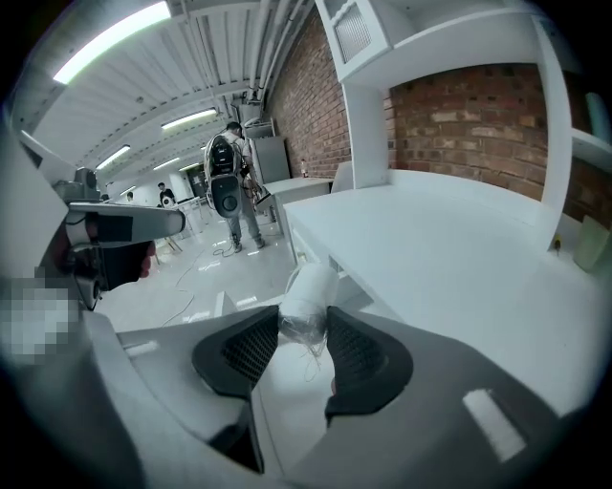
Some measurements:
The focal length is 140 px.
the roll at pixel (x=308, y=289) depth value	12 centimetres.
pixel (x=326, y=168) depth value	144 centimetres.
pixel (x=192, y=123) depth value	291 centimetres.
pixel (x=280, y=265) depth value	152 centimetres.
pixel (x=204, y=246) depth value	222 centimetres.
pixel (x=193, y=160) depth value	347 centimetres.
